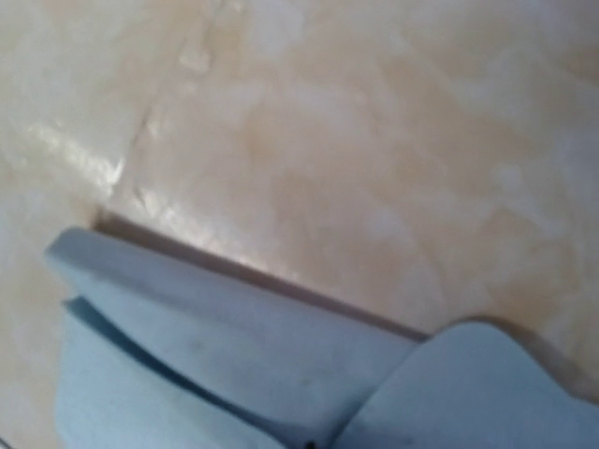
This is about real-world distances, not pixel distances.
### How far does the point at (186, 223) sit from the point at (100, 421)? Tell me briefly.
roughly 6.3 cm

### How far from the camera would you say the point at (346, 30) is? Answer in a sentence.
The point at (346, 30) sits about 9.3 cm away.

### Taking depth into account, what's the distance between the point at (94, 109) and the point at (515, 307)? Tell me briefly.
Somewhere around 10.5 cm.

